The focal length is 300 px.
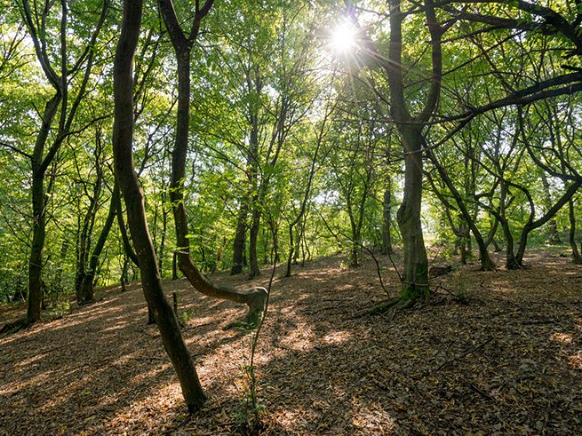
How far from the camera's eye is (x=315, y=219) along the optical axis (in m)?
18.2

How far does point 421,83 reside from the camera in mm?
9555

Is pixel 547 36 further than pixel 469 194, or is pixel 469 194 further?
pixel 469 194

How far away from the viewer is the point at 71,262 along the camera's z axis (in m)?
15.5

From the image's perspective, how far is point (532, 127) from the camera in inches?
404

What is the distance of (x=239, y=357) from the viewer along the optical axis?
5.31 metres

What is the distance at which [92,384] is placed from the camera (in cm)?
518

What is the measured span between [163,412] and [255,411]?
1525 mm

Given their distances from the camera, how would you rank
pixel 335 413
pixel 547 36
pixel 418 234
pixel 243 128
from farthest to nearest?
pixel 243 128, pixel 418 234, pixel 547 36, pixel 335 413

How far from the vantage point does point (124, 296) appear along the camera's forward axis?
1536 centimetres

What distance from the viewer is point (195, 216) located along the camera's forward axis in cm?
1694

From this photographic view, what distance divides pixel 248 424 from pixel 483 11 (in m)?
8.42

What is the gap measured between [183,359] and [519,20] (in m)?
6.13

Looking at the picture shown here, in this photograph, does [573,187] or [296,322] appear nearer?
[296,322]

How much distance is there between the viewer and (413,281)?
20.2ft

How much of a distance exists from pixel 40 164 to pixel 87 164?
20.3 ft

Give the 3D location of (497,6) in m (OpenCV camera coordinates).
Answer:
(3.93, -4.04, 5.72)

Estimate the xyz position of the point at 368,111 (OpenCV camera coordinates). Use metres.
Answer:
(2.97, -4.10, 11.48)

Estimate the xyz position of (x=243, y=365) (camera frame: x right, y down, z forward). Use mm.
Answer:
(-795, 2437, 4925)

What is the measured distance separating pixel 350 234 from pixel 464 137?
874 centimetres

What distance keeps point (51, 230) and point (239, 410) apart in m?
16.8

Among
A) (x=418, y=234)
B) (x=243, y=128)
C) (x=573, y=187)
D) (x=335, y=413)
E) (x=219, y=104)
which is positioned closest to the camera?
(x=335, y=413)
